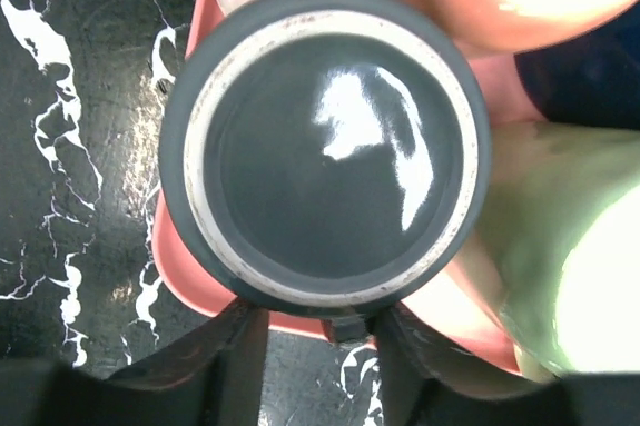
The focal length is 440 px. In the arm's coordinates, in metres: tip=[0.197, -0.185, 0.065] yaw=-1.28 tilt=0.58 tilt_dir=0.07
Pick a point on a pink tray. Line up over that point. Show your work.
Pink tray: at (188, 280)
Where the gripper would land: (324, 296)
Gap right in the image ≈ -0.054 m
Gap up in the image ≈ -0.012 m (measured in the arm's xy plane; from this camera angle, the point appears above the landing spot)
Image right, in the arm's axes = (cos(yaw), sin(yaw)) = (cos(-1.28), sin(-1.28)) = (0.287, -0.958)
Image up, in the arm's axes = (-sin(yaw), cos(yaw)) = (0.958, 0.287)
Move = gap right × image right + gap up × image up = -0.054 × (0.287, -0.958) + (-0.012) × (0.958, 0.287) = (-0.027, 0.048) m
Goal = tip + move = (0.197, -0.185) + (-0.027, 0.048) = (0.170, -0.137) m
Distance to move = √((-0.027)² + 0.048²) = 0.055 m
Already lined up (within 0.02 m)? 0.055 ≥ 0.02, so no
